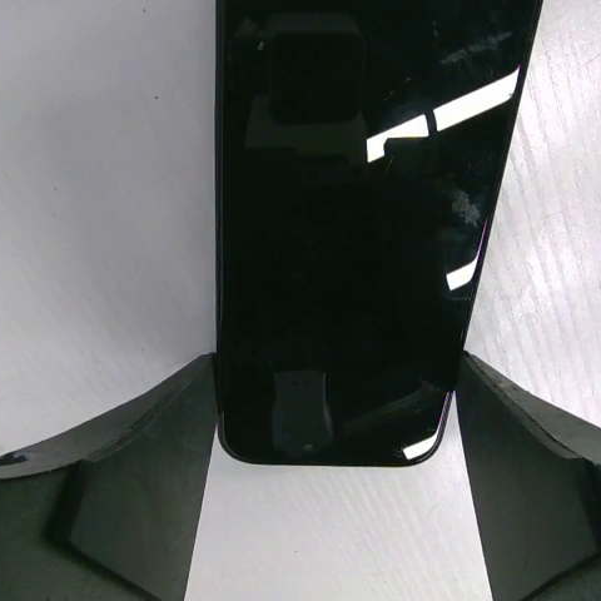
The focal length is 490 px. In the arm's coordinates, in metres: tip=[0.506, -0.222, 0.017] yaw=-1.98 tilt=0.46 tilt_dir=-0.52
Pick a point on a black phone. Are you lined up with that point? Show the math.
Black phone: pixel (368, 112)
Spot straight below the gripper: (339, 364)
Gap right in the picture ≈ 0.007 m
Gap up in the picture ≈ 0.073 m
Picture right, in the arm's axes = (cos(yaw), sin(yaw)) = (cos(-1.98), sin(-1.98)) = (-0.398, -0.917)
Picture up, in the arm's axes = (-sin(yaw), cos(yaw)) = (0.917, -0.398)
Move = gap right × picture right + gap up × picture up = 0.007 × (-0.398, -0.917) + 0.073 × (0.917, -0.398) = (0.064, -0.035) m
Goal = tip + move = (0.506, -0.222) + (0.064, -0.035) = (0.570, -0.257) m
Distance to move = √(0.064² + (-0.035)²) = 0.073 m
Lined up (within 0.02 m)? 0.073 ≥ 0.02, so no
